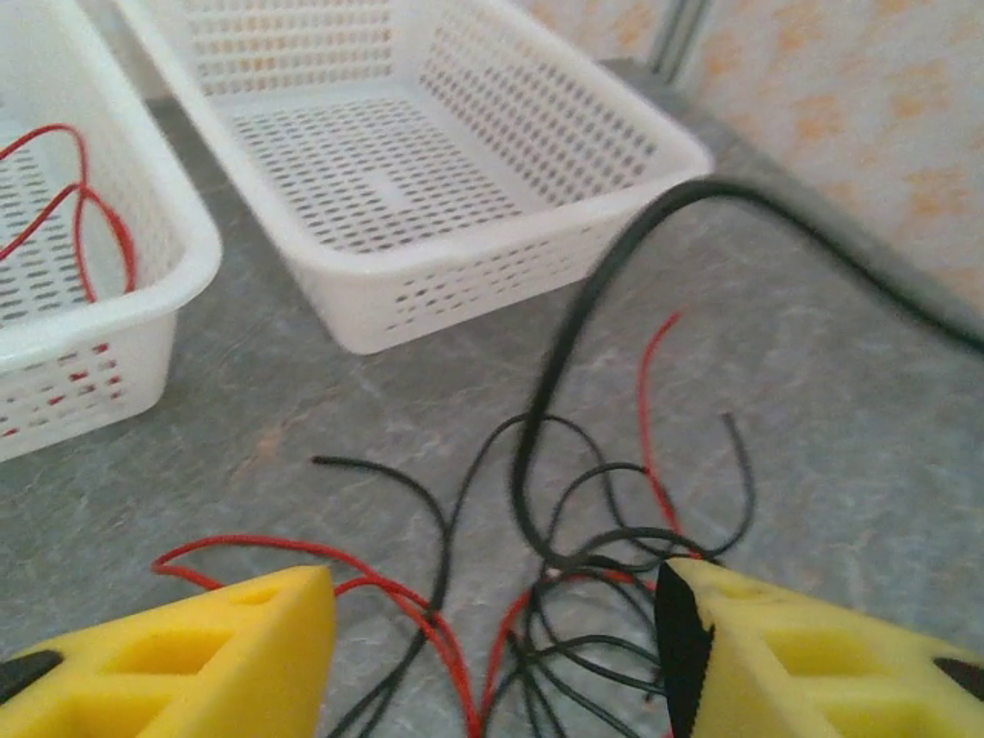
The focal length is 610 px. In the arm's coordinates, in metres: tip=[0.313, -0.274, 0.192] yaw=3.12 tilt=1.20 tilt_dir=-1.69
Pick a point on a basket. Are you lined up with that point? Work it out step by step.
Basket: pixel (438, 162)
Where the gripper would land if lowered vertically: below the image
Gap right in the image ≈ -0.008 m
Gap up in the image ≈ 0.408 m
Image right, in the arm's axes = (cos(yaw), sin(yaw)) = (cos(3.12), sin(3.12)) = (-1.000, 0.022)
Image up, in the arm's axes = (-sin(yaw), cos(yaw)) = (-0.022, -1.000)
Move = gap right * image right + gap up * image up = -0.008 * (-1.000, 0.022) + 0.408 * (-0.022, -1.000) = (-0.001, -0.408) m
Goal = tip + move = (0.313, -0.274) + (-0.001, -0.408) = (0.312, -0.682) m
Length of the move = sqrt((-0.001)^2 + (-0.408)^2) = 0.408 m
Lined up (within 0.02 m)? 0.408 >= 0.02, so no
